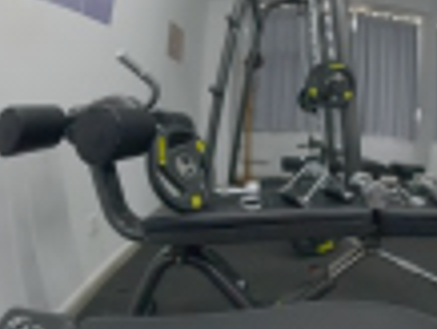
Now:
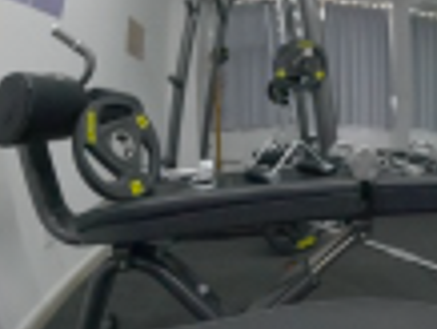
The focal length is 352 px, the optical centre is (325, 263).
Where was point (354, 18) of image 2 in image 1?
[385, 30]
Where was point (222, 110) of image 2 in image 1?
[253, 112]
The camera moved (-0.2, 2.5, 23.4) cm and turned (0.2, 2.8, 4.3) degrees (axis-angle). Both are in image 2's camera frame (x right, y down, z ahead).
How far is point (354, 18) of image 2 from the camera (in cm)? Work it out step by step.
Match in image 1: (385, 30)
Lens distortion: too large to triangulate
Depth by eye ≈ 372.9 cm
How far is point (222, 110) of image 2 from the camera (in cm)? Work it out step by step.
Match in image 1: (253, 112)
Lens distortion: too large to triangulate
Depth by eye ≈ 390.9 cm
